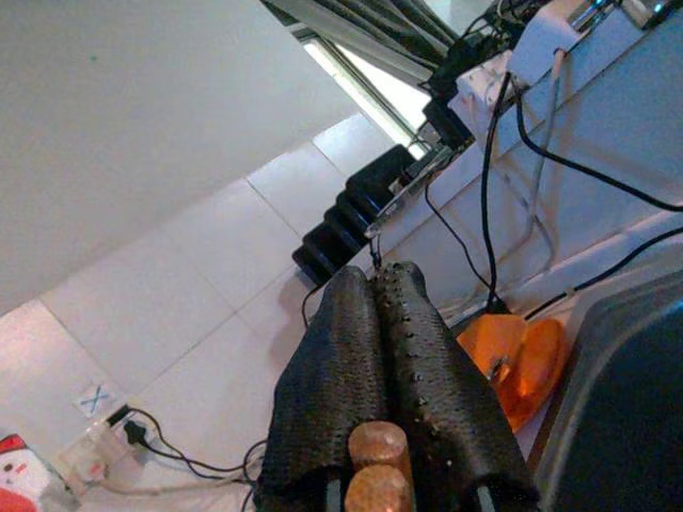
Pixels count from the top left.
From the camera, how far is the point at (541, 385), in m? I'd estimate 0.427 m.
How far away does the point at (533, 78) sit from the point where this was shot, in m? 0.426 m.
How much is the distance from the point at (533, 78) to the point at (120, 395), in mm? About 817 mm.
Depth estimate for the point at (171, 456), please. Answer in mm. 766 mm.
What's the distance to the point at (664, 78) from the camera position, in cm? Close to 37.5 cm.
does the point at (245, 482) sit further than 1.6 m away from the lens no
